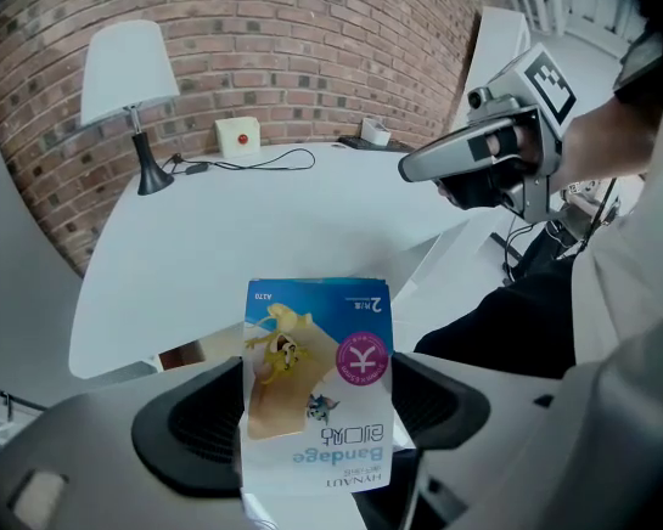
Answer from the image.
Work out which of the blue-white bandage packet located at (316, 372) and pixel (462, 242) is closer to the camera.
It's the blue-white bandage packet located at (316, 372).
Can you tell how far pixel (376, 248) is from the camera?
I'd estimate 26.7 cm.
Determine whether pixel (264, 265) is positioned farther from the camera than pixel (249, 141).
no
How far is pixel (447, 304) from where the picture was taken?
Close to 119.4 cm.
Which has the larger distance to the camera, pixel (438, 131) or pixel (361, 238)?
Pixel (438, 131) is further away.
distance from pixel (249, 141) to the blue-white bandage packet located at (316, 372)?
The distance is about 60.7 cm.
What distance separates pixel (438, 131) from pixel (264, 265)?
Straight line: 155.2 cm.
